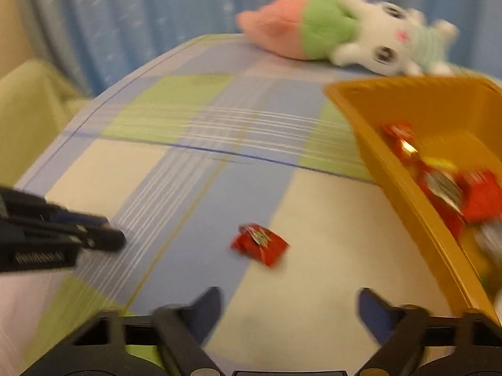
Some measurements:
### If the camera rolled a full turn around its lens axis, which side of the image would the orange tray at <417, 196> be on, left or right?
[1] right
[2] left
[1]

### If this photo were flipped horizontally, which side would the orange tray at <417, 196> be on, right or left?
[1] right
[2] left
[2]

